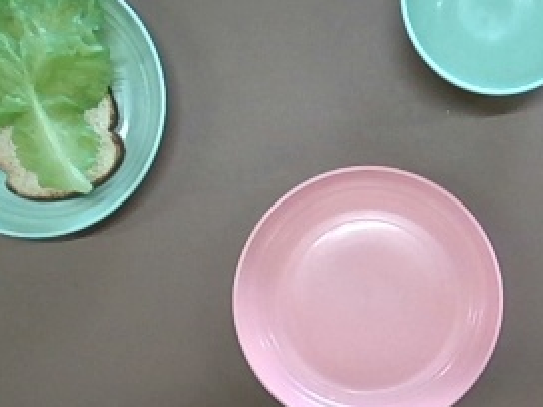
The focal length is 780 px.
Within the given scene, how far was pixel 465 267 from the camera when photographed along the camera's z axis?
1.841ft

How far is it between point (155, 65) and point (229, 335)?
0.684 ft

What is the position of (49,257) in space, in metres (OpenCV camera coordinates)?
(-0.170, 0.043, 0.615)

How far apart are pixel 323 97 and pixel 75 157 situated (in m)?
0.186

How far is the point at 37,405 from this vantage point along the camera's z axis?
61.3cm

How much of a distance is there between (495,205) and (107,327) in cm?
31.2

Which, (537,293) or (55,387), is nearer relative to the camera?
(537,293)

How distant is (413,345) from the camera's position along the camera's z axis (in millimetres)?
571

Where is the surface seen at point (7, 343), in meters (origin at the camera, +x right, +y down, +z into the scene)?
(-0.205, 0.111, 0.617)

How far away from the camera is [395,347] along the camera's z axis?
0.573 m

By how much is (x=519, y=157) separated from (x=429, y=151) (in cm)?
6.8

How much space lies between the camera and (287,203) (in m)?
0.572

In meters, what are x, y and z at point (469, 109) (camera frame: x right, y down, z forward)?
(0.149, -0.070, 0.582)

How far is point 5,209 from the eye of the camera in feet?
1.993

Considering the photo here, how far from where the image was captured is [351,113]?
1.942 feet

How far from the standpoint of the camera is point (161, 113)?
59.1 centimetres

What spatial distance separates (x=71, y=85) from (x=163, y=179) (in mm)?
93

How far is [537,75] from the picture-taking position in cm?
54.7

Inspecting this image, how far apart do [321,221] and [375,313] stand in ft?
0.263
